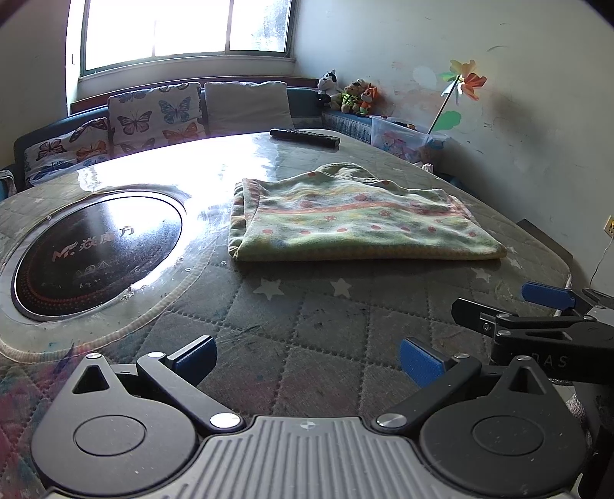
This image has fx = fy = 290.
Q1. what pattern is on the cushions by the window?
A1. butterflies

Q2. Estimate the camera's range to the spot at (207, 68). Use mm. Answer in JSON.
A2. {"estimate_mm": 1972}

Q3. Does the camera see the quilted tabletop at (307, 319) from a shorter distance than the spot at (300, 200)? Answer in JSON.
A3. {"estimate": true}

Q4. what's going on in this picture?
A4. a robot gripper is over a round table with a folded patterned cloth on it, with cushioned seating and a window behind.

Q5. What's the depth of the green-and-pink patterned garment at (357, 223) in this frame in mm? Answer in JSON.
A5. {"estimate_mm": 283}

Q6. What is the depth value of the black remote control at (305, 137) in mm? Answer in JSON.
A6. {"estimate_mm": 607}

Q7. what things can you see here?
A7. folded cloth, round dark glass panel, table, long black object, cushions, stuffed toys, plastic bin, pinwheel, window

